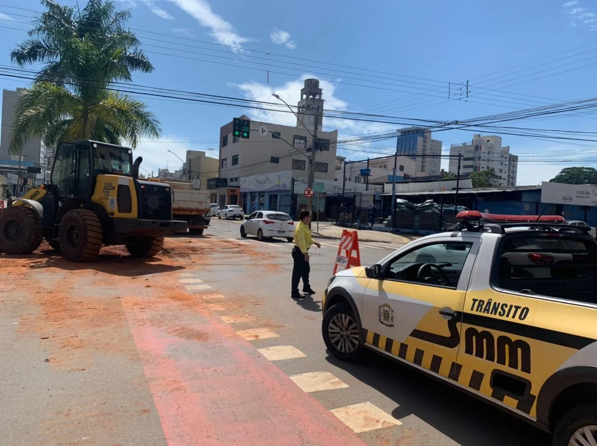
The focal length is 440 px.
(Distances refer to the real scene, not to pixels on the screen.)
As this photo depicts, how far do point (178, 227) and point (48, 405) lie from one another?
856 centimetres

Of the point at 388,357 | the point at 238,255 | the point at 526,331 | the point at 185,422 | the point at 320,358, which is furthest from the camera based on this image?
the point at 238,255

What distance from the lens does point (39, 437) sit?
10.8ft

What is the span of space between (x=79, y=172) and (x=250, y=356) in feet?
29.5

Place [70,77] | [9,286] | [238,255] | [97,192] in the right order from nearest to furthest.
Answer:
[9,286]
[97,192]
[238,255]
[70,77]

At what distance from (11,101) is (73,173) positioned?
78836mm

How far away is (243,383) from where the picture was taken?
4418 millimetres

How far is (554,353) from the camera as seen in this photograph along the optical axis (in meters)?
2.77

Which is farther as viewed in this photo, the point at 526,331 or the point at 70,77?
the point at 70,77

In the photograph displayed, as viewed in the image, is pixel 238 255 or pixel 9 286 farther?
pixel 238 255

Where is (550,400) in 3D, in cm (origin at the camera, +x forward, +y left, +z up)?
(277, -158, -112)

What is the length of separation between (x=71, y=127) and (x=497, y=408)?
22.2 m

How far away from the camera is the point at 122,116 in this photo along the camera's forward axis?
68.2 feet

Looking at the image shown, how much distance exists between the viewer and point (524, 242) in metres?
3.72

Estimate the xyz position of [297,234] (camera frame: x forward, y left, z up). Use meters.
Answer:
(8.45, 0.02, -0.23)

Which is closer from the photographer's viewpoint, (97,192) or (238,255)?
(97,192)

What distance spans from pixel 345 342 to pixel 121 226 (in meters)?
8.00

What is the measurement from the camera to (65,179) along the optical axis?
12016 mm

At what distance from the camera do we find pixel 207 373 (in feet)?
15.2

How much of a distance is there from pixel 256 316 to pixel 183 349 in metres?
1.85

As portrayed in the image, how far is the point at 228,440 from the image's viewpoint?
131 inches

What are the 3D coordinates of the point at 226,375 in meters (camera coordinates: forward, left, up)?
(4.62, 0.75, -1.59)

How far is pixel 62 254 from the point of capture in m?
11.9
